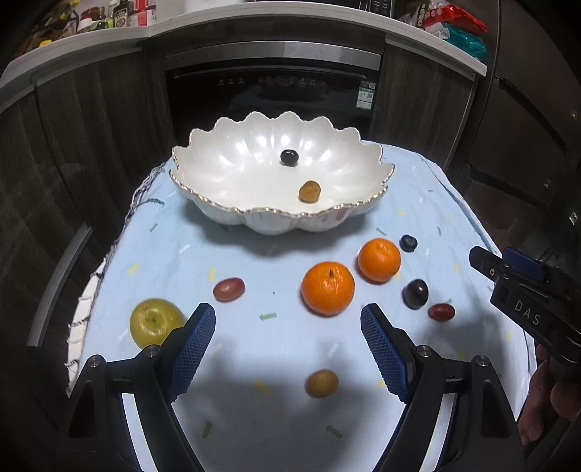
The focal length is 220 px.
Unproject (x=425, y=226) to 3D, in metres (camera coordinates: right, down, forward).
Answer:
(0.193, -0.029, 0.268)

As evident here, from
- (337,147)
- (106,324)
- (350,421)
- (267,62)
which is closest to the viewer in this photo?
(350,421)

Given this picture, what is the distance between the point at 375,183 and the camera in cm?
25.2

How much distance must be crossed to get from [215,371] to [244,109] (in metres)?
0.615

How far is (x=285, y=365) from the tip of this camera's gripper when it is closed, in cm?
6.4

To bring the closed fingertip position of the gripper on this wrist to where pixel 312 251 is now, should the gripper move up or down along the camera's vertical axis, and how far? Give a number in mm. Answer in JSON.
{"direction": "up", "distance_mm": 31}

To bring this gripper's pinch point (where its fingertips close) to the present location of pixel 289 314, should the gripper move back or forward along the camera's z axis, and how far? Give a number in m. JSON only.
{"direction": "forward", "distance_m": 0.057}

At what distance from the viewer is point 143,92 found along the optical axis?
15.99 inches

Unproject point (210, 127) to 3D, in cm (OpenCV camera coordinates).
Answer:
(-22.8, -35.6, 56.6)

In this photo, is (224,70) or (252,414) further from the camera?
(224,70)

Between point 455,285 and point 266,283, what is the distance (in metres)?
0.219

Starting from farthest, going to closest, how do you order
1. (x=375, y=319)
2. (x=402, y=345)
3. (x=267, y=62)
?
(x=267, y=62), (x=375, y=319), (x=402, y=345)

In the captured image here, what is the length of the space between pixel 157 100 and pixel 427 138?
0.832 m

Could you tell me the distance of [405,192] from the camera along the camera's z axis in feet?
1.047

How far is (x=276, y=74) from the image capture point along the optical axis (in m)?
0.444

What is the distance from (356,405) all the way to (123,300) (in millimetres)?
235

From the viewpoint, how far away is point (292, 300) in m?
0.198

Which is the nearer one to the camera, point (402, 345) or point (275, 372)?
point (402, 345)

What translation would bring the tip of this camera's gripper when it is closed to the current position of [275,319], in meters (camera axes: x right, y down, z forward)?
(-0.010, 0.027, 0.054)

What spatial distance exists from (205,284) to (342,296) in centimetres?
12.7

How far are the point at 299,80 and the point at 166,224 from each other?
49.0 cm

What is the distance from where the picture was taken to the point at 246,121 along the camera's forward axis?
33.8 centimetres

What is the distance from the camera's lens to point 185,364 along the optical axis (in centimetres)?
7.2

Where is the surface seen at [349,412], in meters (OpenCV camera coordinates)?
(0.047, 0.126, 0.130)

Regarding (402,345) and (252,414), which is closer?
(402,345)

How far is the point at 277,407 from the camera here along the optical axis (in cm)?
13.4

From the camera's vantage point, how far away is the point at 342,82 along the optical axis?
0.449 meters
